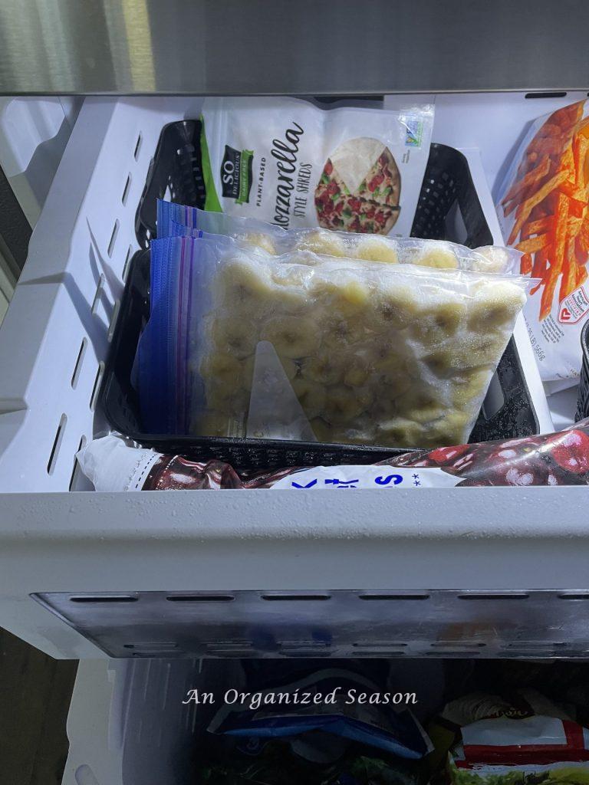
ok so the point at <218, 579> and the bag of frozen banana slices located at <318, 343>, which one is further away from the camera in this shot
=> I'd go with the bag of frozen banana slices located at <318, 343>.
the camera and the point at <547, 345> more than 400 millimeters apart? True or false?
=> true
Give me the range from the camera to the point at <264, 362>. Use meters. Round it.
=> Estimated at 0.69 meters.
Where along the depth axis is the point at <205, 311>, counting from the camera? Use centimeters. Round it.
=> Estimated at 69 centimeters.
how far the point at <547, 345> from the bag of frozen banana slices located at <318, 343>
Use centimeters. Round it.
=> About 22 centimeters, straight-line.
